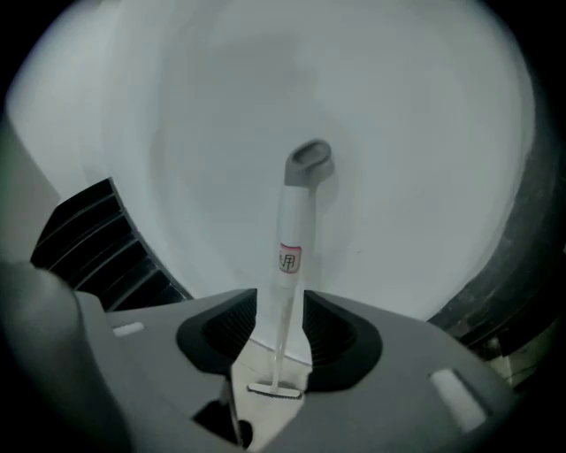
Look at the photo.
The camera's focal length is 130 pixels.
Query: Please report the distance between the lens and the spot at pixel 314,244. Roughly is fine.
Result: It's 12 centimetres away.
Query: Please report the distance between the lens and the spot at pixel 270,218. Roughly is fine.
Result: It's 13 centimetres away.
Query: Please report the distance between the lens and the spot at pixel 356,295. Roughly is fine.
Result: It's 13 centimetres away.
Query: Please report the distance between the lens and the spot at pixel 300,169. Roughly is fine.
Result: It's 11 centimetres away.
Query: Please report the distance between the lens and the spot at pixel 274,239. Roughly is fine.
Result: It's 14 centimetres away.
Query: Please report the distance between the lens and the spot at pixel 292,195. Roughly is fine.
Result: It's 11 centimetres away.
